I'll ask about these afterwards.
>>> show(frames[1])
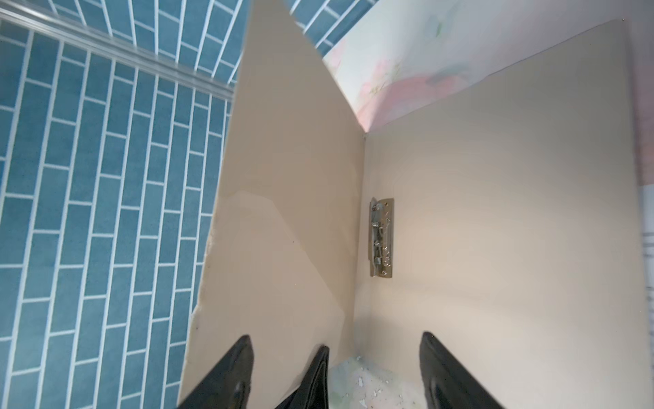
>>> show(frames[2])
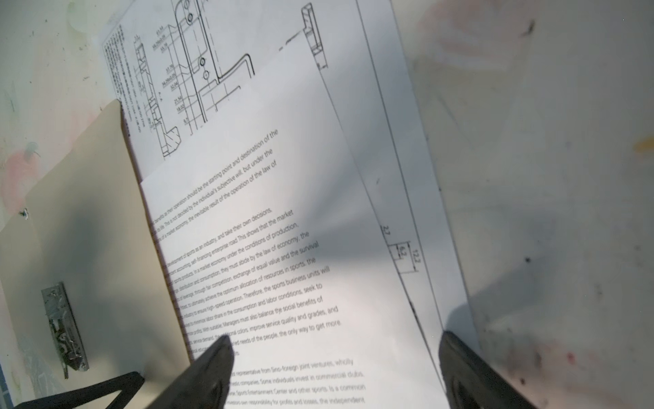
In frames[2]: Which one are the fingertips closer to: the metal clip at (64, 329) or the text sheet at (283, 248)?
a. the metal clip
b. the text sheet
b
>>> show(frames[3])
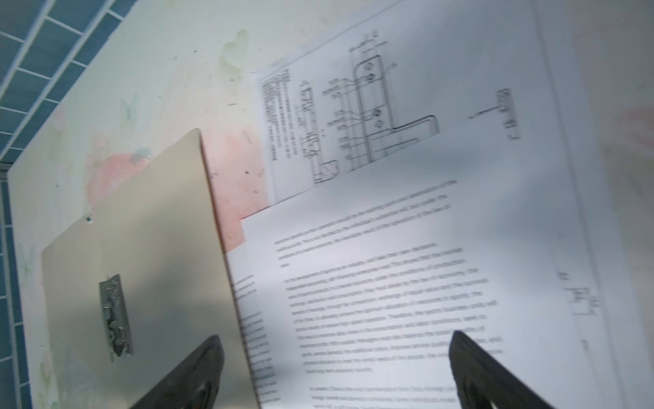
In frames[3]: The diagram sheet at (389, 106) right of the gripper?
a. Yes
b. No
a
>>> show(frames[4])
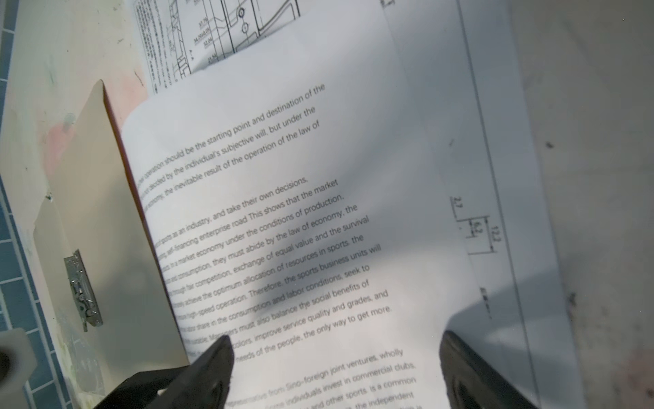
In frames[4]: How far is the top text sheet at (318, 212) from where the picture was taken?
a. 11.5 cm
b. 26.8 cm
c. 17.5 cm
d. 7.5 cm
a
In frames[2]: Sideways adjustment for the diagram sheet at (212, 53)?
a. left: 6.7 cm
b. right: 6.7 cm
a
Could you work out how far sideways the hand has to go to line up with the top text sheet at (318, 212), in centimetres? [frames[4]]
left: 0.5 cm
